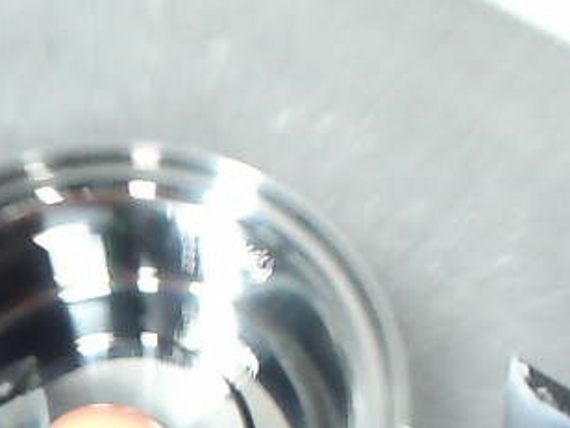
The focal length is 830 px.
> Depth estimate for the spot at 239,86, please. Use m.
0.605
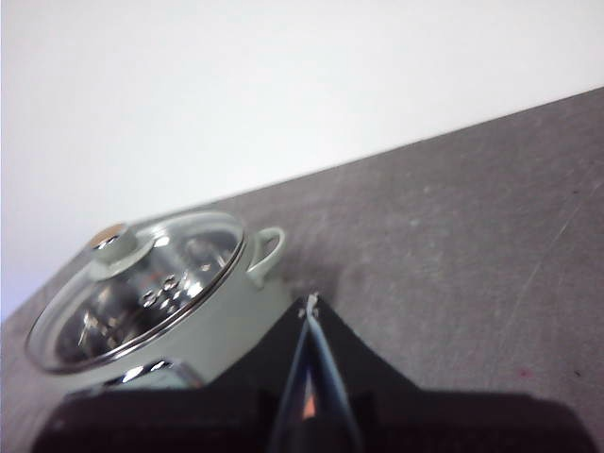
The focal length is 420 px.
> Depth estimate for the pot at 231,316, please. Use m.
0.375
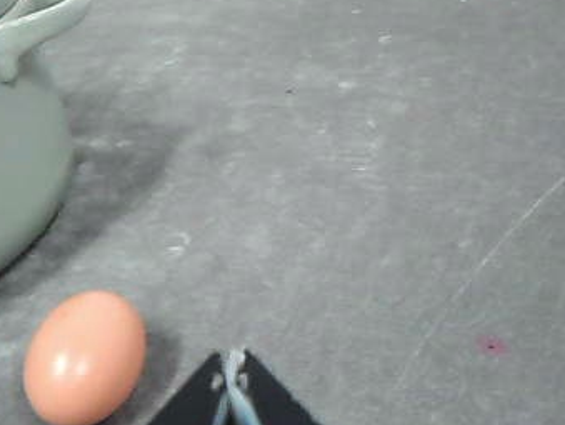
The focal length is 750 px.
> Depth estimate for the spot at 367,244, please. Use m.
0.367
